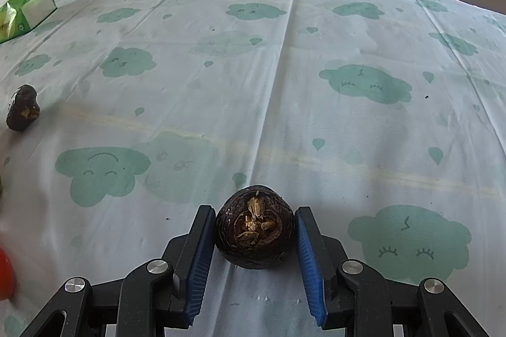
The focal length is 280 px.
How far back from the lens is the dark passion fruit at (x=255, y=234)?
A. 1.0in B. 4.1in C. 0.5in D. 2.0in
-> B
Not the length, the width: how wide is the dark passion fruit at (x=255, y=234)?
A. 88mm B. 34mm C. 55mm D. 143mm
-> B
